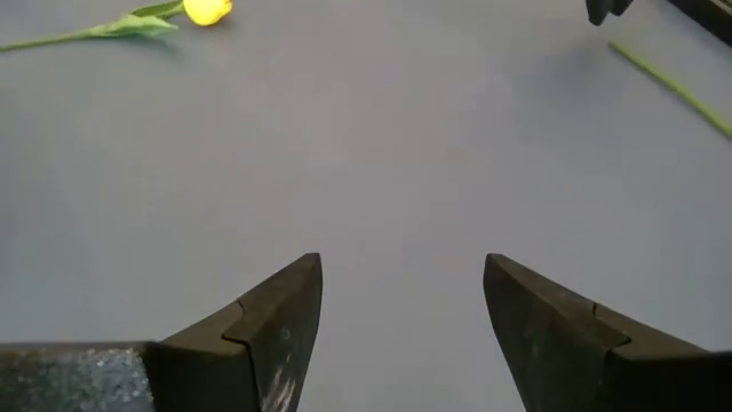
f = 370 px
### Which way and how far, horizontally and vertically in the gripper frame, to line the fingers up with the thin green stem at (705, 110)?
Right by 25.2 cm, up by 2.6 cm

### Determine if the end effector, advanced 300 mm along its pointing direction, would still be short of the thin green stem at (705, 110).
No

